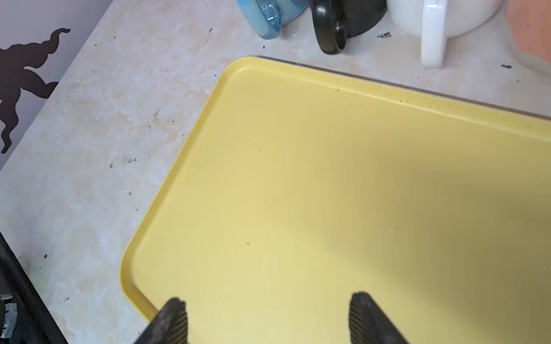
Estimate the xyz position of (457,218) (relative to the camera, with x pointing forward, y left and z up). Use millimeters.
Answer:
(222, -128, -29)

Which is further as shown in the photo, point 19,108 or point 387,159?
point 19,108

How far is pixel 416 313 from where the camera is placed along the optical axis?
0.217 m

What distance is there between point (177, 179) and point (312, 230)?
6.53 inches

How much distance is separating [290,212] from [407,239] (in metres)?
0.095

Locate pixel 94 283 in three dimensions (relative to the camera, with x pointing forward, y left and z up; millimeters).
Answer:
(345, 204, -115)

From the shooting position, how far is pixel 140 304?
30.1 centimetres

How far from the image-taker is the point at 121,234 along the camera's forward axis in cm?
35.1

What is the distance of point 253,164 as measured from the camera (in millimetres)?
305

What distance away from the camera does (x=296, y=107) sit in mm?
304

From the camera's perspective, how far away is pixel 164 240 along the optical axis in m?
0.320

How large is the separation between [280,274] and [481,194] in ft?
0.531

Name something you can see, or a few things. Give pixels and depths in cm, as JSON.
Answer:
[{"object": "yellow tray", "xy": [454, 186], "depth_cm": 22.8}]

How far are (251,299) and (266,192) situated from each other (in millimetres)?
87

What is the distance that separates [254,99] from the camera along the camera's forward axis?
329 mm

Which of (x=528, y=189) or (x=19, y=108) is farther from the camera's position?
(x=19, y=108)

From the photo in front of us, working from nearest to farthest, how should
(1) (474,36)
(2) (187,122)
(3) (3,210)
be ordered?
(1) (474,36) → (2) (187,122) → (3) (3,210)

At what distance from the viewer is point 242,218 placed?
29.2 centimetres
